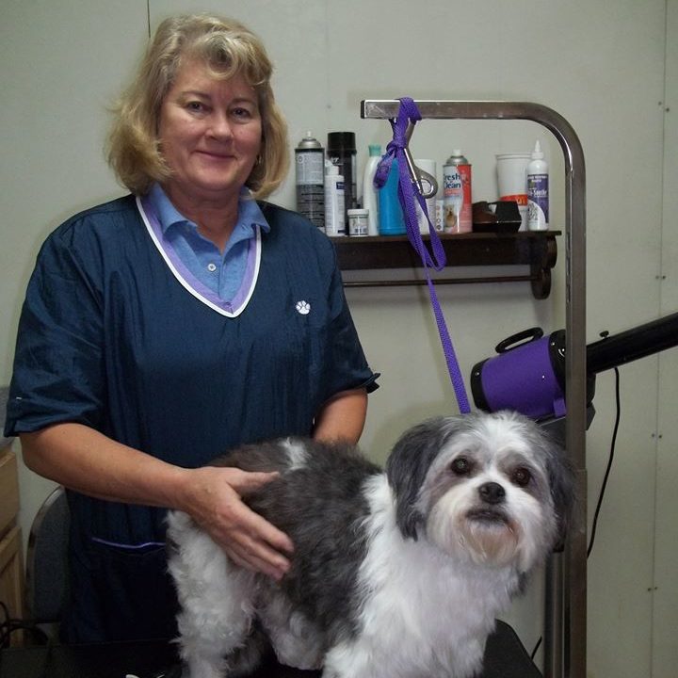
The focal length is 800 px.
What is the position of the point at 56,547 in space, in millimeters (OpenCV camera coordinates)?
(-716, 528, 2035)

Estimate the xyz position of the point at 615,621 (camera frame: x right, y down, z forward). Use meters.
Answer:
(0.94, 0.96, 2.73)

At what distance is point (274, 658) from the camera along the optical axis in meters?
1.41

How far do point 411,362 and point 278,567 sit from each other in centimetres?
138

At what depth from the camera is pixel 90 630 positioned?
1529 mm

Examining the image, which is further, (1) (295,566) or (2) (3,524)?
(2) (3,524)

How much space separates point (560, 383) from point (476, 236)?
914mm

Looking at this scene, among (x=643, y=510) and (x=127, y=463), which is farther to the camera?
(x=643, y=510)

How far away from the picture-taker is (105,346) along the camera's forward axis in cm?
135

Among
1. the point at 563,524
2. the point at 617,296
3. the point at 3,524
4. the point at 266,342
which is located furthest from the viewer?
the point at 617,296

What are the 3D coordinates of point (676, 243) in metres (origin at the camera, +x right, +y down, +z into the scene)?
(1.08, -0.30, 2.57)

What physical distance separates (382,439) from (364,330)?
13.5 inches

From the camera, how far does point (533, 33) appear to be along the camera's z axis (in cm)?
243

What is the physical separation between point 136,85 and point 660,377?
1930 mm

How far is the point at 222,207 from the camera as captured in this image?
1479 millimetres

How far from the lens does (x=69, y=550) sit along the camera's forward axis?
1546mm

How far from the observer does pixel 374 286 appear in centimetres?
243

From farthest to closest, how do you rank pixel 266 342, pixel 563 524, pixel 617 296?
pixel 617 296, pixel 266 342, pixel 563 524

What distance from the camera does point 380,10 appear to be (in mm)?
2359

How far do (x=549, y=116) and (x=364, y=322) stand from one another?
1242 millimetres

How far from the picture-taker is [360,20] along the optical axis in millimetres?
2355

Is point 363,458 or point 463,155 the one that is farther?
point 463,155

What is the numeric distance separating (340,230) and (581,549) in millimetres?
1181
